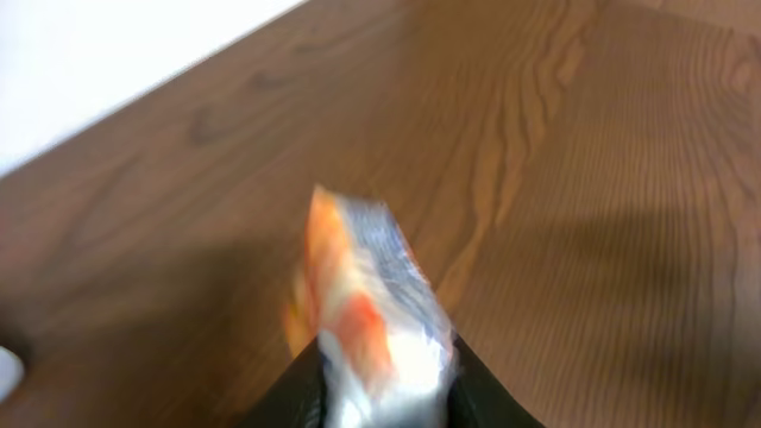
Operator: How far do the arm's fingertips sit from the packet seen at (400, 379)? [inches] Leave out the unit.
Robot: 0.9
